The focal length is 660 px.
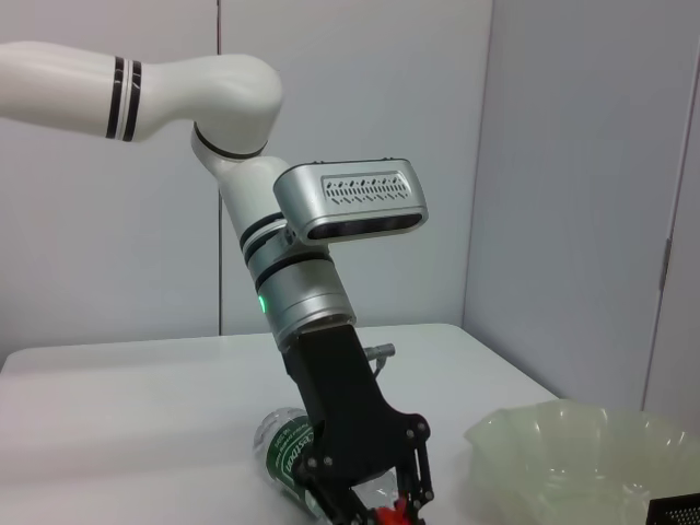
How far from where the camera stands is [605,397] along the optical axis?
68.4 cm

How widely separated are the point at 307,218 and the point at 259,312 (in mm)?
558

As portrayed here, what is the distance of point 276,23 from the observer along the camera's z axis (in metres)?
0.828

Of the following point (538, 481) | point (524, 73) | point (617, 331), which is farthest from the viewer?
point (524, 73)

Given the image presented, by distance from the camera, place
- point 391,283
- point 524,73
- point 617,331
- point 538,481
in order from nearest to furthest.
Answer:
point 538,481 < point 617,331 < point 524,73 < point 391,283

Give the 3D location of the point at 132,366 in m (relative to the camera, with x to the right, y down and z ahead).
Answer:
(-0.261, 0.119, 0.775)

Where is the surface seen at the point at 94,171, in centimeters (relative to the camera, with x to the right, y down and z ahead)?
(-32.0, -11.4, 81.4)

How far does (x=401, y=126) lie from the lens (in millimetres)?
907

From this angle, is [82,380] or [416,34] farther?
[416,34]

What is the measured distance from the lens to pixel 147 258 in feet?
2.815

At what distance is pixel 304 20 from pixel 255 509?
58.9cm

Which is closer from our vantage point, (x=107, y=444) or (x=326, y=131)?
(x=107, y=444)

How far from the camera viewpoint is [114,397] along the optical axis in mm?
696

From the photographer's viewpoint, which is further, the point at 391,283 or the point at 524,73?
the point at 391,283

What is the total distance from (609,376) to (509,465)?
18.8cm

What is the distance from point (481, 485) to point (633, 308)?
0.246 meters

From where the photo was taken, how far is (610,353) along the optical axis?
67.2 cm

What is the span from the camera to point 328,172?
0.395 metres

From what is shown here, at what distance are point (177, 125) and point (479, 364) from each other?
1.579ft

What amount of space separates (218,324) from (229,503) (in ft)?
1.335

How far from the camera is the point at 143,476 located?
55.6 cm

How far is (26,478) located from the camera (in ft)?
1.783

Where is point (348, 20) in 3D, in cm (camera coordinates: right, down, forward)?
(-1.2, -31.2, 85.1)
